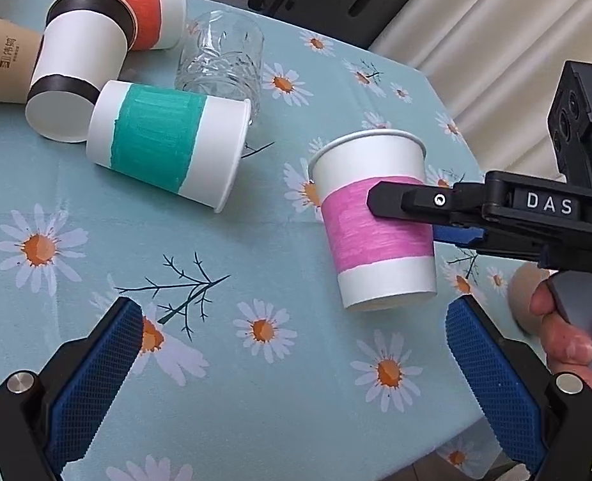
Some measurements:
**Question:** Which of point (271, 467) and point (467, 263) is the camera farther from? Answer in a sentence.
**Answer:** My answer is point (467, 263).

**Question:** Which of point (163, 228) and point (557, 288) is the camera farther from? Answer in a sentence.
**Answer:** My answer is point (163, 228).

**Question:** Which of point (444, 24) and point (555, 321) is the camera farther from? Answer in a sentence.
**Answer:** My answer is point (444, 24).

**Question:** Next, the distance between point (555, 321) and point (271, 467). (in mm) Roughly is fine. Answer in a sentence.
**Answer:** I'd say 177 mm.

**Question:** how far away is point (390, 388) from the camera in this shot
(in mm) Roughly is fine. Answer in a sentence.
**Answer:** Point (390, 388) sits about 272 mm away.

**Question:** How far do you reckon point (444, 24) is from point (467, 263)? (in mm) Roughly is fine. Answer in a sentence.
**Answer:** I'd say 984 mm.

